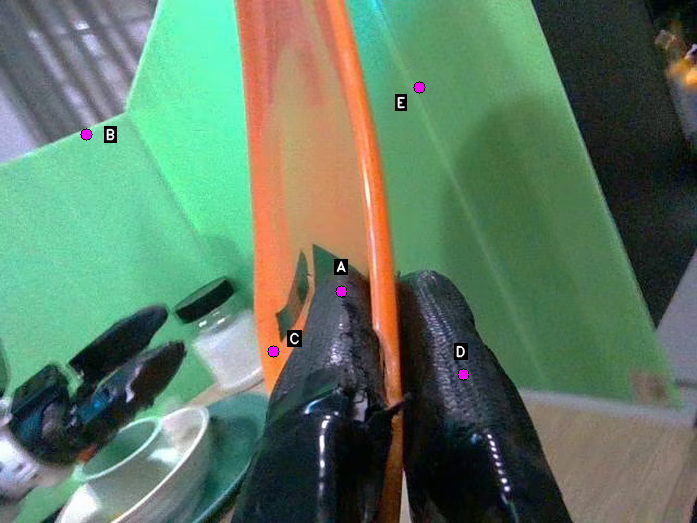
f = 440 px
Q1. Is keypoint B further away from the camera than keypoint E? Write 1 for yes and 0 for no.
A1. 1

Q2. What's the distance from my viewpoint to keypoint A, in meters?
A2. 0.074 meters

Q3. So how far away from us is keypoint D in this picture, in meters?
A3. 0.061 meters

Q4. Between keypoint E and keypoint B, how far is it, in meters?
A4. 0.623 meters

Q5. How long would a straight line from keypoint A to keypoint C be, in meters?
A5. 0.156 meters

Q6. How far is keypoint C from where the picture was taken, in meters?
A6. 0.220 meters

